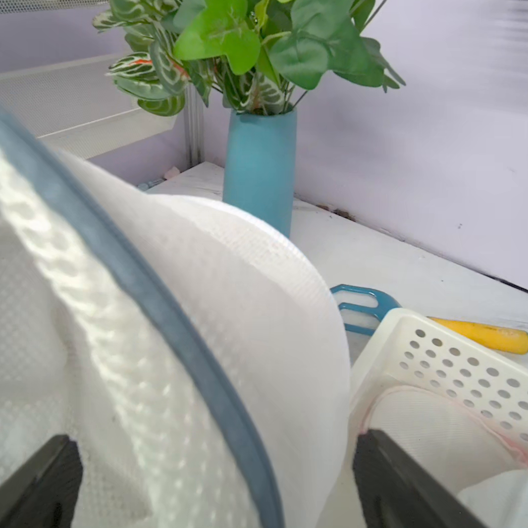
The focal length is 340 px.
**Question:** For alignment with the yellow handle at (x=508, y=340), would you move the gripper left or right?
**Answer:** Right

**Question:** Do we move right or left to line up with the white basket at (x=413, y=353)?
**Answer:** Right

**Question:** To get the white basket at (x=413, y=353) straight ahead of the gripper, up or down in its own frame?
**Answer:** Down

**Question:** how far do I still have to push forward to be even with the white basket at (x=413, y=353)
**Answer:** 20.1 centimeters

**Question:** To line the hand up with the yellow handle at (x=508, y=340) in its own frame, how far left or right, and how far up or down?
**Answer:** Right by 32.2 centimeters, down by 15.7 centimeters

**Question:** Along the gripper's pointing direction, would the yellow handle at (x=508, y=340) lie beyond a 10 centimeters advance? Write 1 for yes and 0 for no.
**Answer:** 1

